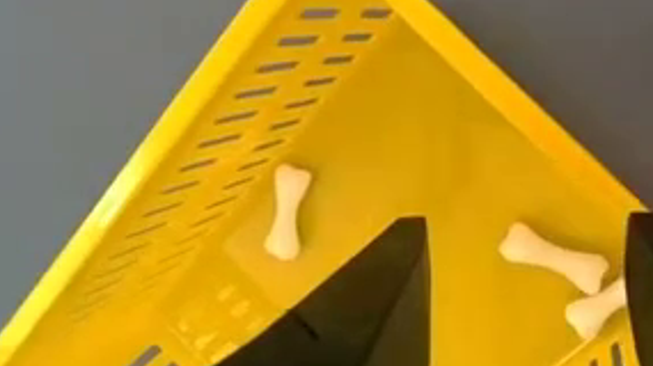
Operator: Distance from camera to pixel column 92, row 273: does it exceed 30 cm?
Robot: no
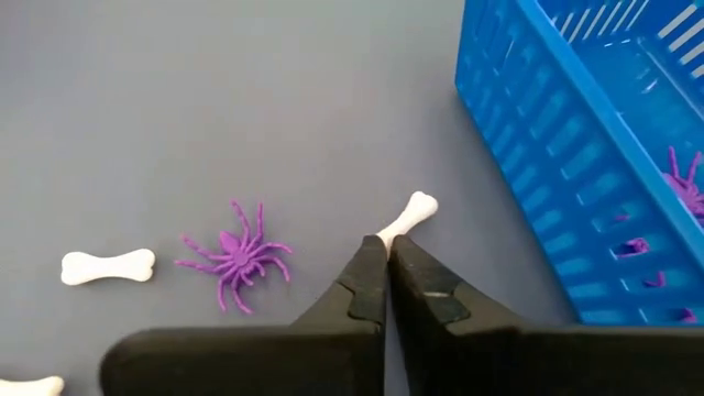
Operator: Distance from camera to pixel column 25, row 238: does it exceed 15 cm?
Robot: no
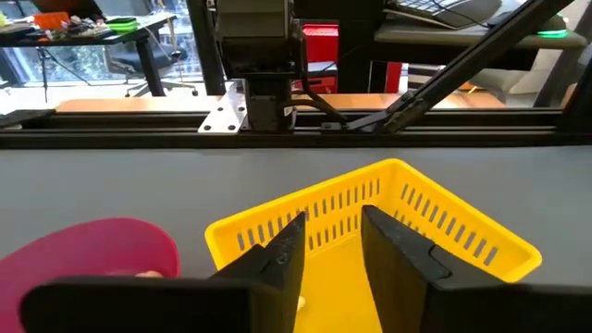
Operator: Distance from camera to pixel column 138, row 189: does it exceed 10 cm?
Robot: yes
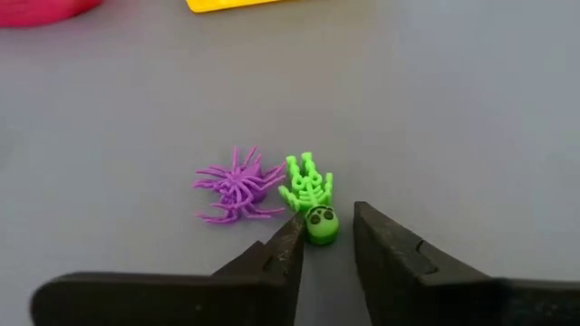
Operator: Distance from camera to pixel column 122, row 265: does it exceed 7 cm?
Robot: yes
